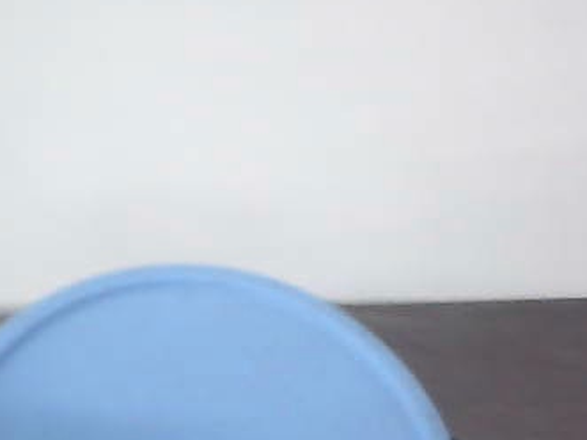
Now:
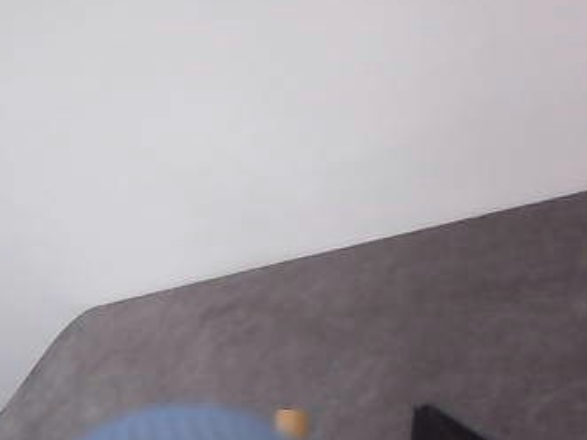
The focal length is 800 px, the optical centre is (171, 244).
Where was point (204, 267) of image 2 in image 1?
out of view
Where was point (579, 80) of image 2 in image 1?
[202, 222]
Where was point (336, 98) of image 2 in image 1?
[40, 185]
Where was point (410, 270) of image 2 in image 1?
hidden
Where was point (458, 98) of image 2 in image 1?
[126, 211]
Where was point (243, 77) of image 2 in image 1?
out of view
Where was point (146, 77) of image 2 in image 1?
out of view
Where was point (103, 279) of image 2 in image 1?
out of view
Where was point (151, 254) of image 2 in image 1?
out of view
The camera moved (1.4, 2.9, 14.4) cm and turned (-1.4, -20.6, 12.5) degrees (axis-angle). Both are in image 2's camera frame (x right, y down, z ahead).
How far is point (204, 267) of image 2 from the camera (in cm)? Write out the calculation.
Match in image 1: out of view, so can't triangulate
Depth by eye ≈ 74.6 cm
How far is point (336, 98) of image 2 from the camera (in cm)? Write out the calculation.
Match in image 1: (40, 185)
Lens distortion: small
With the camera's turn undone = (40, 185) rotated by (1.4, 20.6, -12.5) degrees = (317, 163)
Shift in y = 163 - 98 = 65 px
Pixels from centre = 163 - 244 = -81 px
Depth = (focal length × move down - pixels from centre × move ahead) / shift = (800 × 2.9 - (-81) × 14.4) / 65 = (2320 - (-1166.4)) / 65 = 3486.4 / 65 = 53.6 cm
